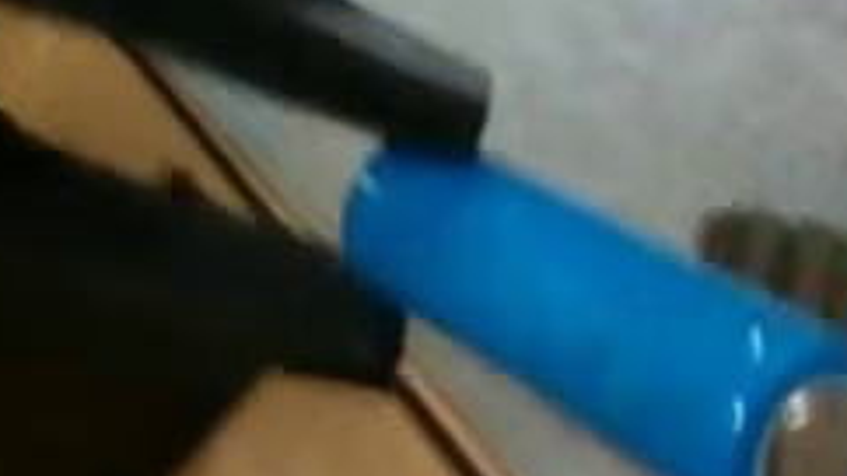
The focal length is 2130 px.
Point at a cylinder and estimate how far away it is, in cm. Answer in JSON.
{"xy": [600, 327], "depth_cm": 18.4}
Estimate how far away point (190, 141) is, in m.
0.614
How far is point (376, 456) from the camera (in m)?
0.522
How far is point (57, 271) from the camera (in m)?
0.208
